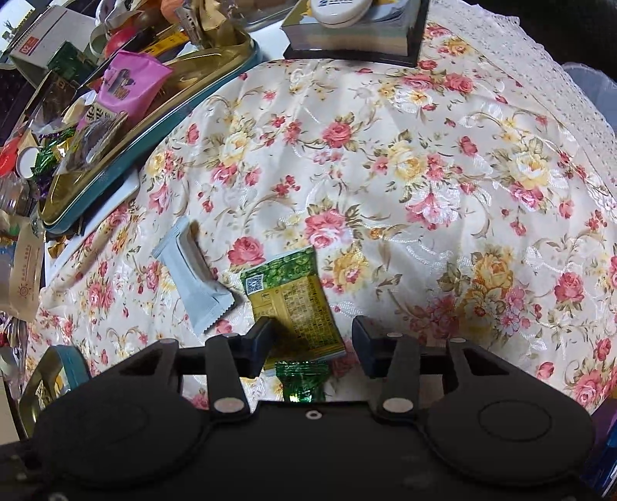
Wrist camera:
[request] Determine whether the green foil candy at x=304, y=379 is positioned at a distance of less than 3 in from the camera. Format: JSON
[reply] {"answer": false}
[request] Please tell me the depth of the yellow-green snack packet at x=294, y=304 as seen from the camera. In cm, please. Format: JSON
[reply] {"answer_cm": 17.1}
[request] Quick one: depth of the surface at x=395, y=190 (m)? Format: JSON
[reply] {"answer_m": 0.177}
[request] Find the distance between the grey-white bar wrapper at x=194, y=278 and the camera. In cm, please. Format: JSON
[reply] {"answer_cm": 17.7}
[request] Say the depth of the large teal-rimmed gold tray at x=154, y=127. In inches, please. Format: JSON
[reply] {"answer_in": 8.1}
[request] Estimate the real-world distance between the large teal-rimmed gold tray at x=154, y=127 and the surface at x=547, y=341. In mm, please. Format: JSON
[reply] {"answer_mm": 339}
